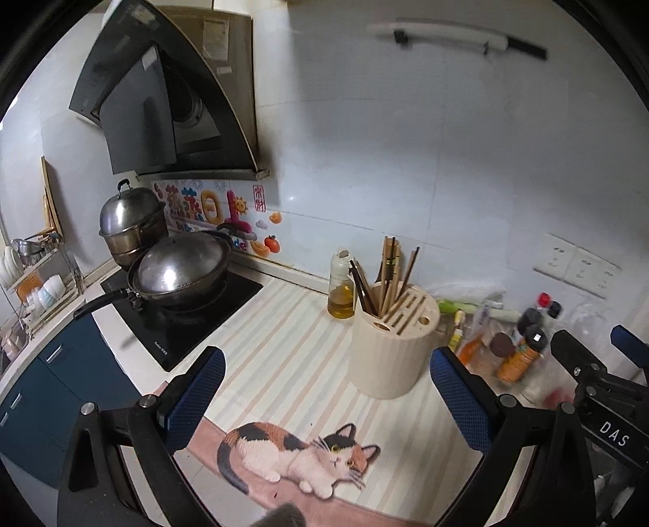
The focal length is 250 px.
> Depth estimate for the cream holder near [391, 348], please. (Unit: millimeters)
about 365 millimeters
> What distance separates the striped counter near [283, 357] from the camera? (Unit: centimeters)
about 55.6 centimeters
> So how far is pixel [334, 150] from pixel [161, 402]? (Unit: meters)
about 0.544 meters
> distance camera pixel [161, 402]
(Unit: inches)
about 2.6 inches
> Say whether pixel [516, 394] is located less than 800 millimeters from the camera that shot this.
yep
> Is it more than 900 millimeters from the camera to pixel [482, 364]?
nope
